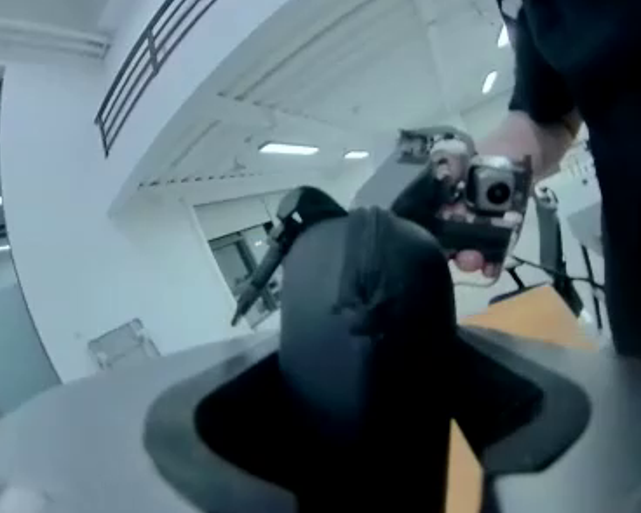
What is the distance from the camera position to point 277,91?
2.08m

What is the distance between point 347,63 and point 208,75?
130.1cm

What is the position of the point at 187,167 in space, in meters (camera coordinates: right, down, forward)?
(-1.631, -1.002, 2.935)

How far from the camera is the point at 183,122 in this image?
5.756ft

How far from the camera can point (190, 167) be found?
2.97m

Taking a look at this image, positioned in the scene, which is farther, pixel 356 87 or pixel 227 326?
pixel 227 326

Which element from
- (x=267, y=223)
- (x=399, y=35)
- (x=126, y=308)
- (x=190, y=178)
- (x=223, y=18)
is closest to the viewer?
(x=223, y=18)

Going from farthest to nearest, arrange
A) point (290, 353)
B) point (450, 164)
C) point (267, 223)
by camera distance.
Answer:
point (267, 223) → point (450, 164) → point (290, 353)

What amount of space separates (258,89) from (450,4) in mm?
1846

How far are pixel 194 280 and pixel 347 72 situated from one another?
2870 millimetres

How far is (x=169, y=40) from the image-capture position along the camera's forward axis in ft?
5.11

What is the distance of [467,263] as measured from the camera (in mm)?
172

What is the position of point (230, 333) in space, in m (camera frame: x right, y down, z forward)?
(-1.101, 0.956, 3.262)

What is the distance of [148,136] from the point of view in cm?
182.5

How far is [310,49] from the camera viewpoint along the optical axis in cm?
165.5

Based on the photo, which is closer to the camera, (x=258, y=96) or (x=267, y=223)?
(x=258, y=96)

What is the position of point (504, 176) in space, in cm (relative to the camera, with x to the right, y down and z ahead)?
(13.2, -5.4, 15.5)

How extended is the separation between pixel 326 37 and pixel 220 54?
845 millimetres

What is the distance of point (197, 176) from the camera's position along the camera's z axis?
3295 millimetres

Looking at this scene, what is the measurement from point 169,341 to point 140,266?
2.741 feet

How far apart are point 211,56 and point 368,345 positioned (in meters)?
1.91

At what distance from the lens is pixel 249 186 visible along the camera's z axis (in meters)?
4.17

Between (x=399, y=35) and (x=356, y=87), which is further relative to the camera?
(x=356, y=87)
